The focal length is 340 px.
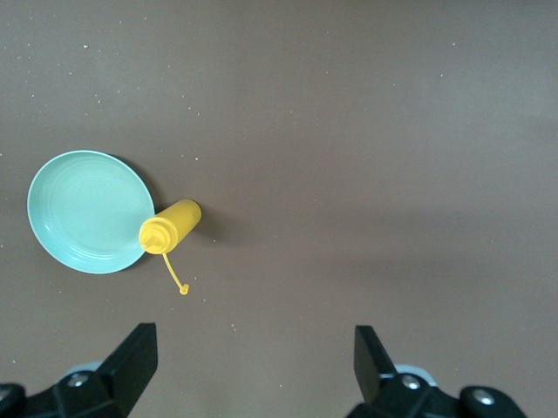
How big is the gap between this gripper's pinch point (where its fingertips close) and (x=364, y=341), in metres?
0.06

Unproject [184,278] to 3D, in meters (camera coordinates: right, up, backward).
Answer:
(-0.165, -0.115, -0.574)

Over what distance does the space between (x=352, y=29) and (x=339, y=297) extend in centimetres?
42.6

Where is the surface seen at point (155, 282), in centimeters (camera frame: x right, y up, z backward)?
(-21.5, -12.3, -57.6)

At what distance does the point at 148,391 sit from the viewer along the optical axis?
2.047 ft

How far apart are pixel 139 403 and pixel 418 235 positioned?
0.59 meters

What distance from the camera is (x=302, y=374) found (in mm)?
616

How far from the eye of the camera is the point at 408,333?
0.60 m

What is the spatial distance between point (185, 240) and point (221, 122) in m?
0.20

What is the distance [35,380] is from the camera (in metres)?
0.62

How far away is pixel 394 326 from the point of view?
23.45 inches

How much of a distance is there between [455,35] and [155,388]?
0.78 metres

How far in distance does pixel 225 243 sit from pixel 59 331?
0.34 meters

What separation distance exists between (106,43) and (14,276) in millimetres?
419

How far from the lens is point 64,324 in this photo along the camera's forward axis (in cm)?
59.3

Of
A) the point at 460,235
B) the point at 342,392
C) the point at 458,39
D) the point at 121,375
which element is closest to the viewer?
the point at 121,375

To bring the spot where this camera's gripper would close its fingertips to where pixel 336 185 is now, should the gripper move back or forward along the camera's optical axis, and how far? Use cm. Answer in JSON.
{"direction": "forward", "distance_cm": 37.6}

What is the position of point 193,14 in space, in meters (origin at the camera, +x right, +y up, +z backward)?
(-0.127, 0.285, -0.485)

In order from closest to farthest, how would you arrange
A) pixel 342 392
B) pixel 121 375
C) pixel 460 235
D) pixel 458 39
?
pixel 121 375 → pixel 458 39 → pixel 460 235 → pixel 342 392

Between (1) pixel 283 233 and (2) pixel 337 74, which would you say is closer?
(2) pixel 337 74

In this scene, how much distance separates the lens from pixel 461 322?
23.43 inches

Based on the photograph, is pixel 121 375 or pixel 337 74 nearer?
pixel 121 375

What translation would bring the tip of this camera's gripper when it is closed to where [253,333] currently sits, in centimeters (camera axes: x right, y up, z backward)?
(-3.9, -15.8, -43.3)

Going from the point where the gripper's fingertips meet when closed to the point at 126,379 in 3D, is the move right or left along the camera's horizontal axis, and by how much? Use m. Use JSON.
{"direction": "left", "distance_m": 0.045}

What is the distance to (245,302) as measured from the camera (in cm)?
58.3

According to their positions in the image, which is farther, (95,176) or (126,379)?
(95,176)

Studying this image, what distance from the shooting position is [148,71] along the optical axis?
50.1 centimetres
